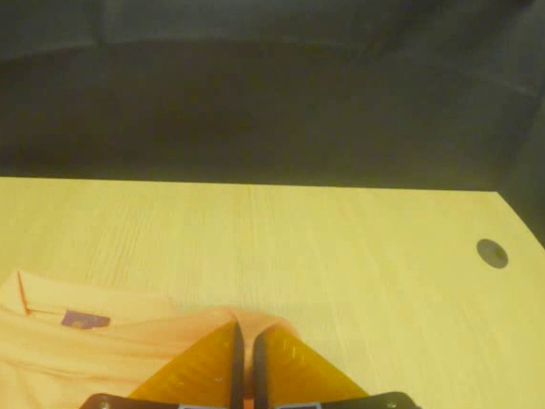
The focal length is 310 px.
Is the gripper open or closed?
Closed or nearly closed
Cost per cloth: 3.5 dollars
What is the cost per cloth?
3.5 dollars
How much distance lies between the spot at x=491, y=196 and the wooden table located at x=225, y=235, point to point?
That's roughly 438 mm.
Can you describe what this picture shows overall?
A light, yellowish wood-grain table fills most of the lower part of the view, with a dark covering or curtain behind it. A pale orange cloth with a small dark tag lies at the lower left, next to the orange gripper fingers at the bottom. A dark round spot sits on the table near the right side.
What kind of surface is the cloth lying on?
It is lying on a light, yellowish table with a wood-grain look.
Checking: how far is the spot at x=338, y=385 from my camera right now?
The depth is 86 mm.
